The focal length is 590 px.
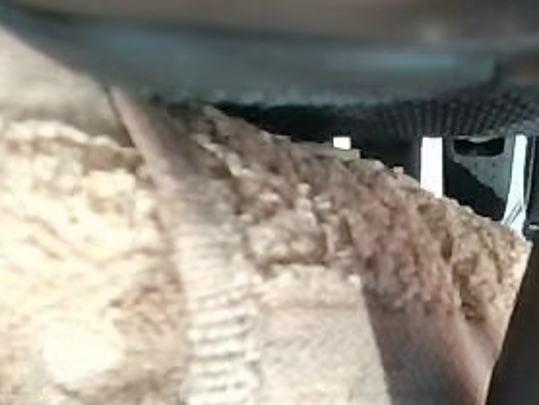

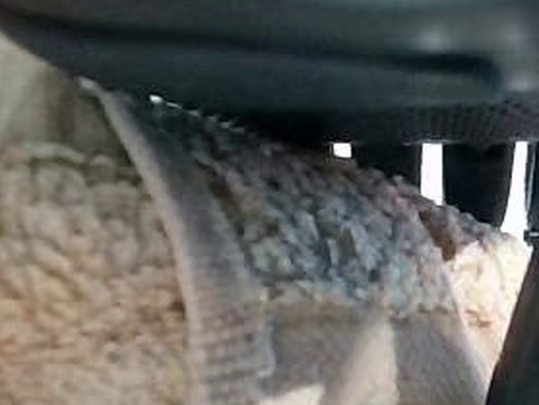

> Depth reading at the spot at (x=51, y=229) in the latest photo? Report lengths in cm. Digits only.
7.5
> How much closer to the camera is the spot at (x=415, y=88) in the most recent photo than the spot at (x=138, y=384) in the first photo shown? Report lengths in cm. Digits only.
2.1
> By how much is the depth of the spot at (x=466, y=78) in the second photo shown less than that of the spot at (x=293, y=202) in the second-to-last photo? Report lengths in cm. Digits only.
2.5
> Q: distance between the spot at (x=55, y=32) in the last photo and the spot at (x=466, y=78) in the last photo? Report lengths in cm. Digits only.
4.0
